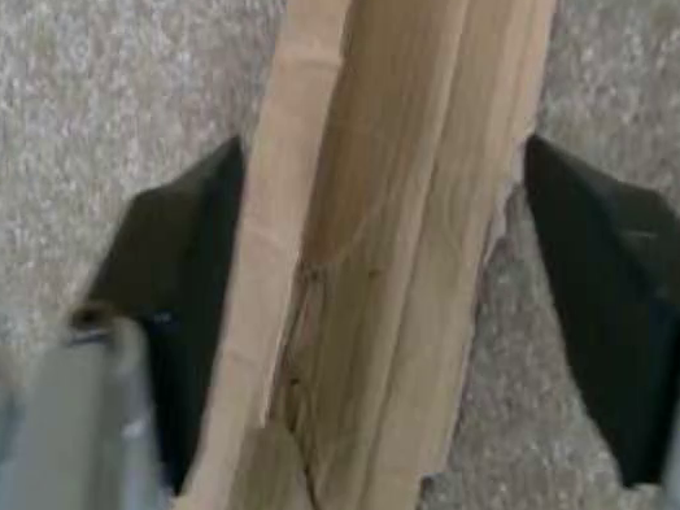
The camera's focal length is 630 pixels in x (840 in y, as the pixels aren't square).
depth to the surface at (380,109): 19.6 cm
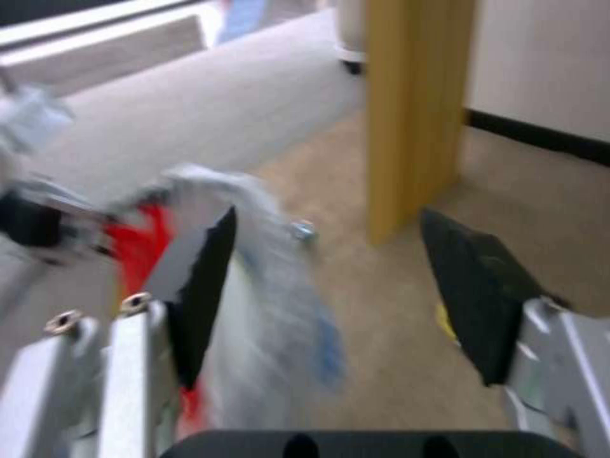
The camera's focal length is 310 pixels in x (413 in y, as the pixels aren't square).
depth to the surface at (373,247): 80.6 cm
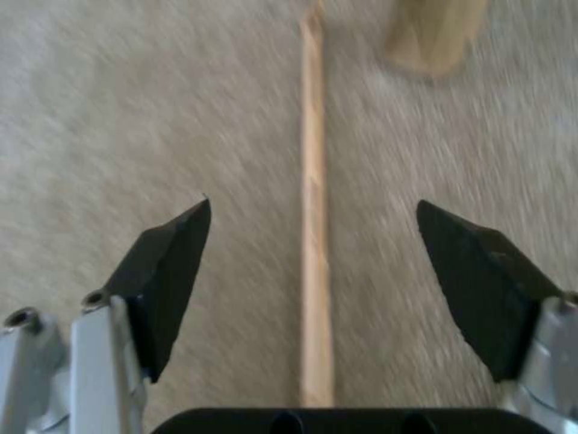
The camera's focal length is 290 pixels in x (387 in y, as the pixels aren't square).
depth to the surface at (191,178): 23.0 cm
